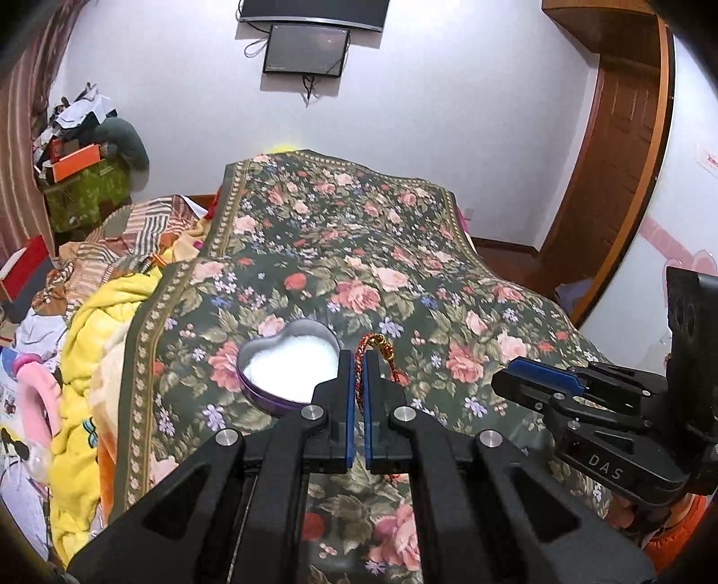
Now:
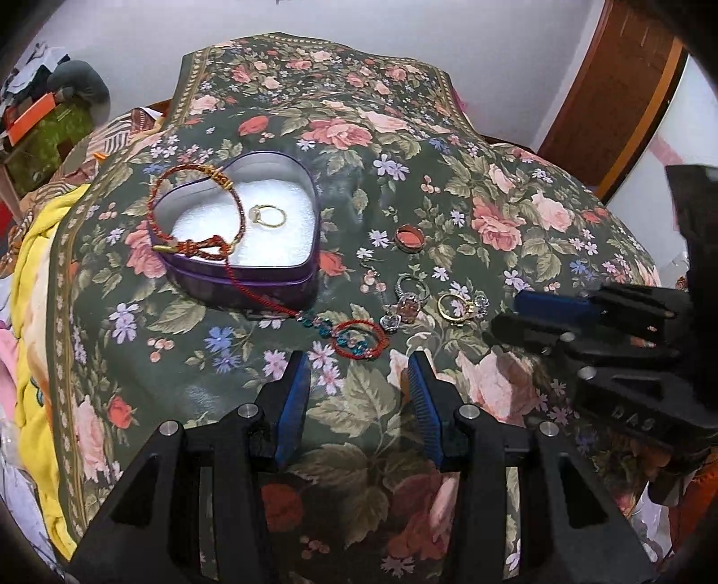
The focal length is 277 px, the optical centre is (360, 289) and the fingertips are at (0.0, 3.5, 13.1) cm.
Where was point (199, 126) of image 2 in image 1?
[251, 268]
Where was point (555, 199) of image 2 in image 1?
[516, 336]
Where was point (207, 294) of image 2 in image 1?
[272, 409]
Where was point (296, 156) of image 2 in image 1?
[327, 317]
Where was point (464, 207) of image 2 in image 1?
[442, 352]
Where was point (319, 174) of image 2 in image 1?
[342, 333]
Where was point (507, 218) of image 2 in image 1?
[475, 356]
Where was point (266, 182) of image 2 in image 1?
[307, 337]
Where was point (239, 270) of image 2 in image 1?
[293, 402]
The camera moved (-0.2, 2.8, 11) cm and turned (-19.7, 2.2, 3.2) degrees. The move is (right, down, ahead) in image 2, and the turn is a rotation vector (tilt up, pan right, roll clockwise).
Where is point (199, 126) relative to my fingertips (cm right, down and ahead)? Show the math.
In image 1: (251, 268)
Lens distortion: too large to triangulate
Estimated depth ≈ 20.6 cm
Right of the camera ≈ -16.2 cm
Down from the camera ≈ -16.3 cm
From the fingertips = (right, down, depth) - fingertips = (-16.2, -16.3, 20.6) - (0.0, 3.5, 13.1) = (-16.2, -19.8, 7.5) cm
Is that point where the fingertips would close? no
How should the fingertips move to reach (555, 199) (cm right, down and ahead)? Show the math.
In image 1: (516, 336)
Lens distortion: too large to triangulate
Estimated depth ≈ 21.5 cm
Right of the camera ≈ 19.5 cm
Down from the camera ≈ -9.0 cm
From the fingertips = (right, down, depth) - fingertips = (19.5, -9.0, 21.5) - (0.0, 3.5, 13.1) = (19.5, -12.5, 8.4) cm
Is that point where the fingertips would close? no
